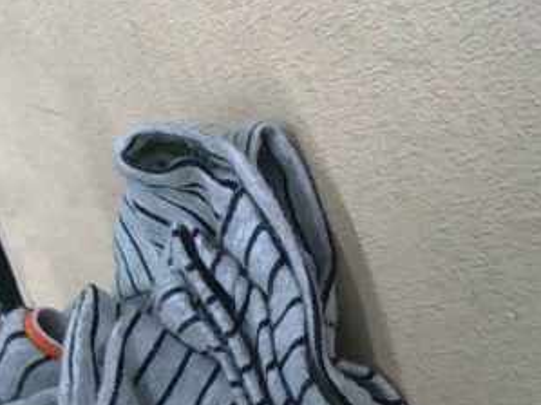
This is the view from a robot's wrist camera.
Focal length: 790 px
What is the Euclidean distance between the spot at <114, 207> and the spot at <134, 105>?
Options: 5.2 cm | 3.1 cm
3.1 cm
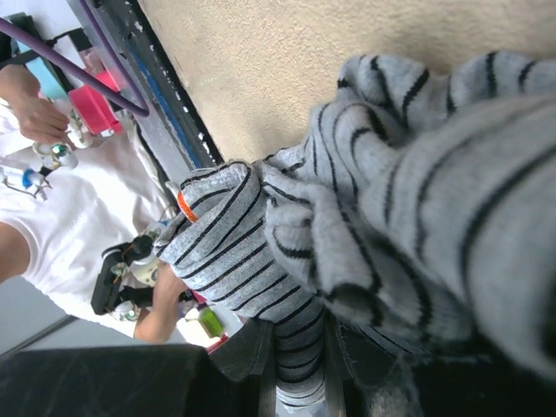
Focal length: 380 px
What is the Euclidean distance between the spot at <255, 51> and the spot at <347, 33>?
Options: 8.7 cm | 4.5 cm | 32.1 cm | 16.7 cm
4.5 cm
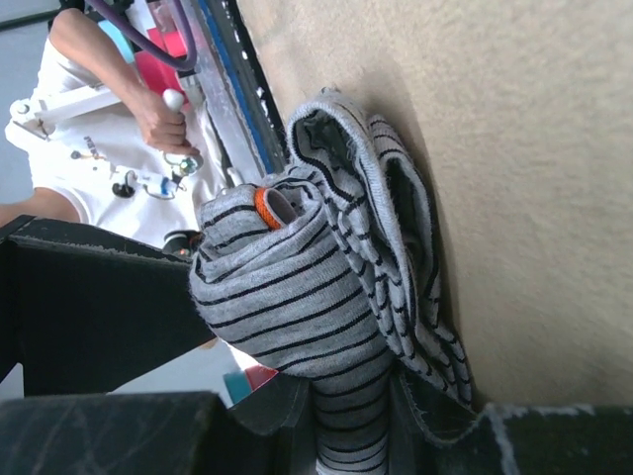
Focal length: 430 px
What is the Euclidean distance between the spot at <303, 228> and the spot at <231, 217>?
2.1 cm.
